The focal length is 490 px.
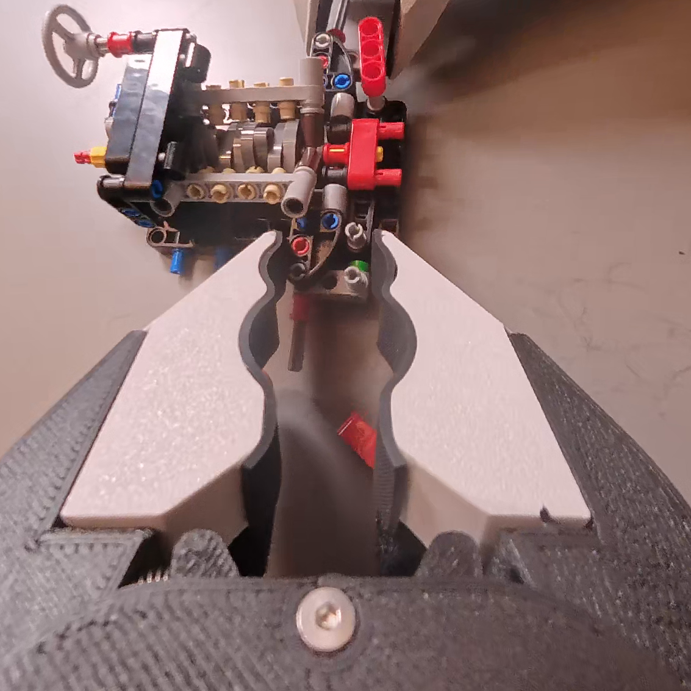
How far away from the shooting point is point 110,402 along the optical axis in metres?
0.080

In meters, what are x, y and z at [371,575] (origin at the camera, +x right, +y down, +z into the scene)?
(0.007, 0.061, 0.145)

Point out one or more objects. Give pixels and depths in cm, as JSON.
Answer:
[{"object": "worktop", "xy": [633, 205], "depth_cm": 15.8}, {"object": "lego model", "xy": [252, 155], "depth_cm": 14.5}]

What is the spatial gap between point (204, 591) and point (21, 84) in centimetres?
23.9

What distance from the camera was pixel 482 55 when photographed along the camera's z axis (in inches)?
6.93

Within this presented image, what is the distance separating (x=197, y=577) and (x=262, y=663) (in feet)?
0.044

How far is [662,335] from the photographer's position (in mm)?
149

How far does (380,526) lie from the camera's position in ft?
0.455

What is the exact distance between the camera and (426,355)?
91 millimetres

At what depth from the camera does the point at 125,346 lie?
0.089 m

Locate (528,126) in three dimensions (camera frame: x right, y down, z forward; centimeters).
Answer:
(6.5, -7.9, 16.8)

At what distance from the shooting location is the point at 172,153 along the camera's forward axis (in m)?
0.134

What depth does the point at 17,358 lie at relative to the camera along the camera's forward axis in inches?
6.73

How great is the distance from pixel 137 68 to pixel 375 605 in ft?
0.499
